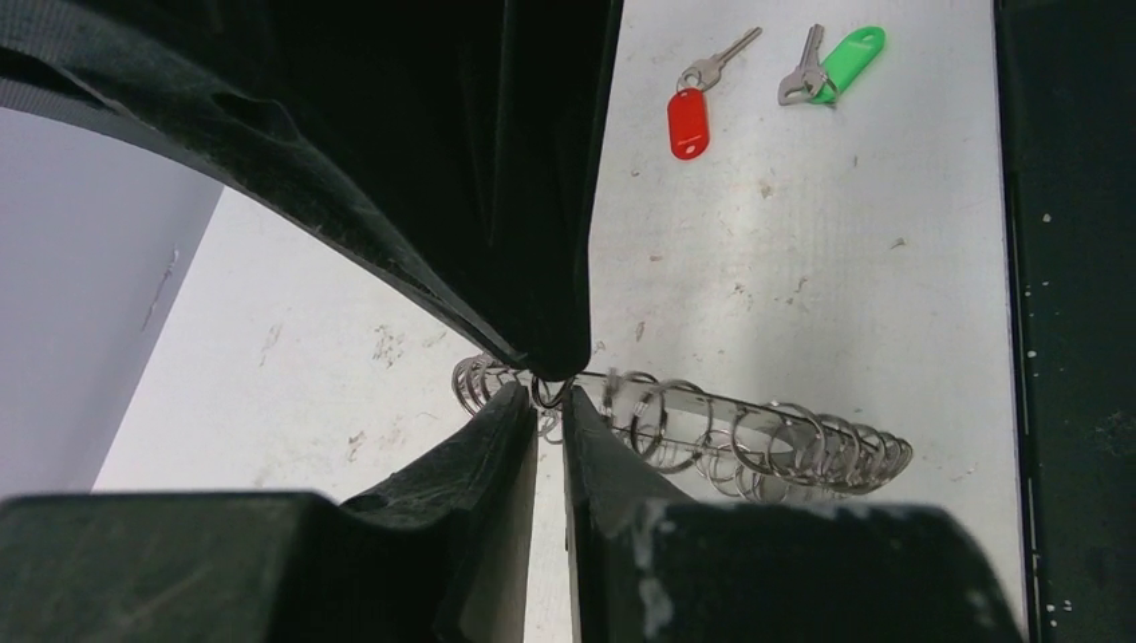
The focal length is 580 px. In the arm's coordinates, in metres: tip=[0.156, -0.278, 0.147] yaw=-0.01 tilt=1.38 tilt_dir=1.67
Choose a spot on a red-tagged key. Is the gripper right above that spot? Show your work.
Red-tagged key: pixel (690, 114)
Spot straight below the gripper: (544, 394)
Error right in the image ≈ 0.014 m
Error up in the image ≈ 0.209 m
Image right, in the arm's axes = (cos(yaw), sin(yaw)) = (cos(-0.01), sin(-0.01)) = (1.000, -0.010)
Image up, in the arm's axes = (-sin(yaw), cos(yaw)) = (0.010, 1.000)
Move = error right × image right + error up × image up = 0.014 × (1.000, -0.010) + 0.209 × (0.010, 1.000) = (0.016, 0.209) m
Goal = tip + move = (0.156, -0.278) + (0.016, 0.209) = (0.172, -0.069) m
Length of the move = √(0.016² + 0.209²) = 0.210 m
Lined up (within 0.02 m)? 0.210 ≥ 0.02, so no
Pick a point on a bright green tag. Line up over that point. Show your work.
Bright green tag: pixel (851, 60)
Spot straight below the gripper: (544, 394)
Error right in the image ≈ 0.099 m
Error up in the image ≈ 0.202 m
Image right, in the arm's axes = (cos(yaw), sin(yaw)) = (cos(-0.01), sin(-0.01)) = (1.000, -0.010)
Image up, in the arm's axes = (-sin(yaw), cos(yaw)) = (0.010, 1.000)
Move = error right × image right + error up × image up = 0.099 × (1.000, -0.010) + 0.202 × (0.010, 1.000) = (0.101, 0.201) m
Goal = tip + move = (0.156, -0.278) + (0.101, 0.201) = (0.257, -0.077) m
Length of the move = √(0.101² + 0.201²) = 0.225 m
Lined up to begin with (within 0.02 m)? 0.225 ≥ 0.02, so no
